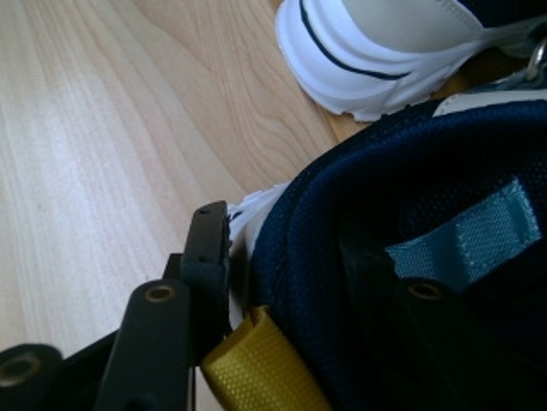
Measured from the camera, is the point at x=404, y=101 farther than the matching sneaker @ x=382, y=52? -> Yes.
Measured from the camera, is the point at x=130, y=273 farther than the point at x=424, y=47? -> Yes.
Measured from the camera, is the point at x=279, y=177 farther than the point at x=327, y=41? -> Yes.
